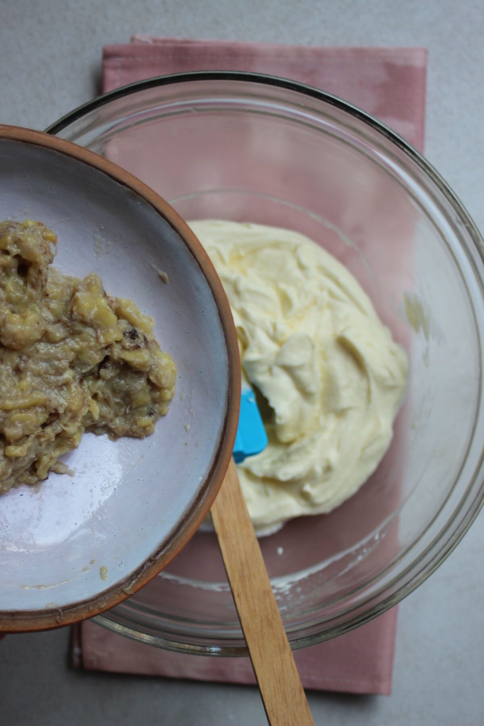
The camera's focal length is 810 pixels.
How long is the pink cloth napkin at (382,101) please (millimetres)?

300 millimetres

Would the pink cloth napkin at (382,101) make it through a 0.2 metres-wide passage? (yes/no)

yes

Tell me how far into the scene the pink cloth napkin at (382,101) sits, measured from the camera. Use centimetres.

38.7 centimetres

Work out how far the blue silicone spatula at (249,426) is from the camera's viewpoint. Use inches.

13.2 inches

